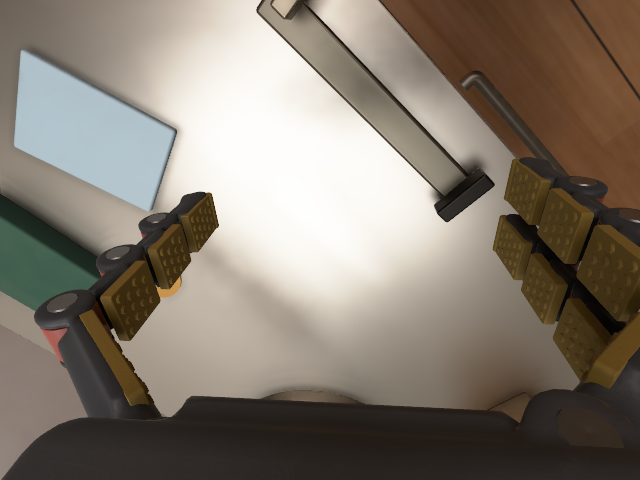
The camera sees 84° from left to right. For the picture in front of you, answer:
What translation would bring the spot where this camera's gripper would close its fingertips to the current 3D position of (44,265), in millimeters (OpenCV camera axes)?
(-298, 41, 200)

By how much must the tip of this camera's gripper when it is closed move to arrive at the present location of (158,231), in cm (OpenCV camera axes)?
(-7.7, 1.2, -3.1)

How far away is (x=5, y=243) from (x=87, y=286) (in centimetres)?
8.5

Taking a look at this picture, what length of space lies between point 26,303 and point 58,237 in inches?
3.78

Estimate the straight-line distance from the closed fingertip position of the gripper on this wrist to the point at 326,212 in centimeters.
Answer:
16.9

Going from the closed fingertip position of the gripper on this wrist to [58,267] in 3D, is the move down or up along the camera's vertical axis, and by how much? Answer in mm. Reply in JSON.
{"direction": "down", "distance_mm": 43}

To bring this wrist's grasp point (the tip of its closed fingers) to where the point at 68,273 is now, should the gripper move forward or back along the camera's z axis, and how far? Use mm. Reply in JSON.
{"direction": "forward", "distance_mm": 202}

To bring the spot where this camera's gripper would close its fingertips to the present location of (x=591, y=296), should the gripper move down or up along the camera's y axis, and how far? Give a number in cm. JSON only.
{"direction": "down", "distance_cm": 3.3}

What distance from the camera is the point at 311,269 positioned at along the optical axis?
37.0 centimetres

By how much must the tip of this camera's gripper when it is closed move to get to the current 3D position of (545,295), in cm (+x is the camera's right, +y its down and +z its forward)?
(6.2, 3.4, -4.4)

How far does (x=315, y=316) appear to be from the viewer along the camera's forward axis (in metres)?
0.40

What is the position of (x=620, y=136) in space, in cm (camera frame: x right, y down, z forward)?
(85.5, -29.4, 101.8)

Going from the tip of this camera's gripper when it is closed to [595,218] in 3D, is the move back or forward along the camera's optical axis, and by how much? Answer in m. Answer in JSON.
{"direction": "back", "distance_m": 0.061}

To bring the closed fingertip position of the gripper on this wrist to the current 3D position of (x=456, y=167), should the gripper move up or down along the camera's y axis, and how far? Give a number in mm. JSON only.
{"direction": "up", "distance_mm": 45}

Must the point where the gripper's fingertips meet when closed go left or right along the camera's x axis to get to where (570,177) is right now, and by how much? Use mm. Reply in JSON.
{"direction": "right", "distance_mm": 73}

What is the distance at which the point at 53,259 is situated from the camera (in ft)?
1.19

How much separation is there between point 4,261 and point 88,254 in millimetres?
80

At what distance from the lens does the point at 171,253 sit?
5.28 inches

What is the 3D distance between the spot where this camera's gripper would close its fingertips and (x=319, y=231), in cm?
18.0

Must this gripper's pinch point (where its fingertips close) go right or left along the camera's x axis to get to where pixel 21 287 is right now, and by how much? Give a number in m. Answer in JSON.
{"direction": "left", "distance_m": 0.337}
